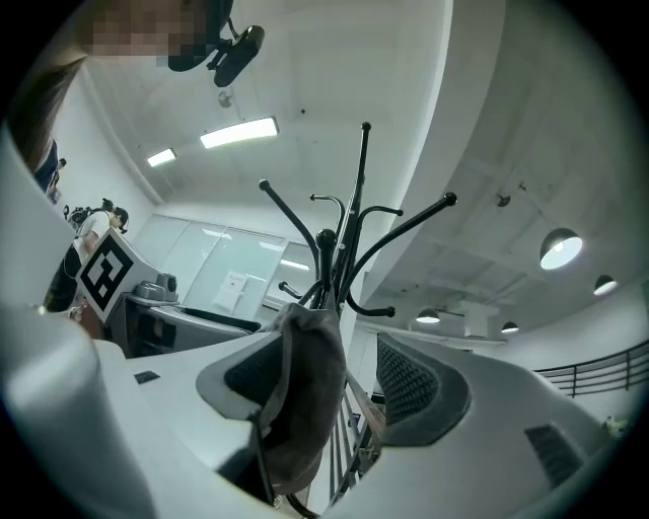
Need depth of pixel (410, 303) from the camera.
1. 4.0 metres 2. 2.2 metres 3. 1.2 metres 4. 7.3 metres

1. 4.0 metres

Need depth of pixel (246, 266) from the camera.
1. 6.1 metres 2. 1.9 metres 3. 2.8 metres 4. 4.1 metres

2. 1.9 metres

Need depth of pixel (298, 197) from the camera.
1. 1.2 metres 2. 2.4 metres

2. 2.4 metres

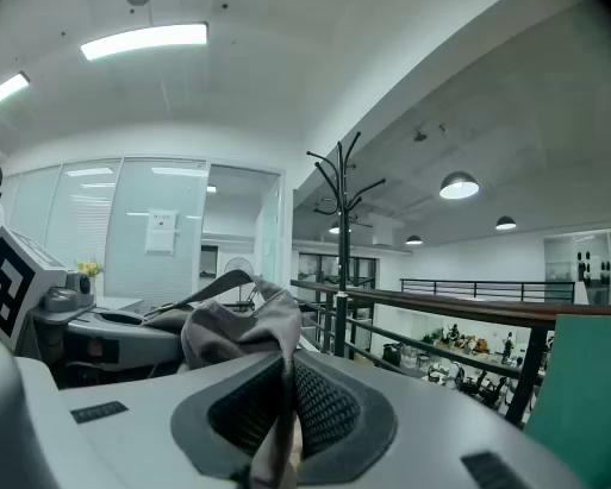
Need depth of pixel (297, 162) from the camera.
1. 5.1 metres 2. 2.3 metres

2. 2.3 metres

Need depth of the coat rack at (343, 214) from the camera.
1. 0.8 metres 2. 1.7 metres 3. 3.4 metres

1. 0.8 metres

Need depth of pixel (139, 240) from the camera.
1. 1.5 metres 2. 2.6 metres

1. 1.5 metres

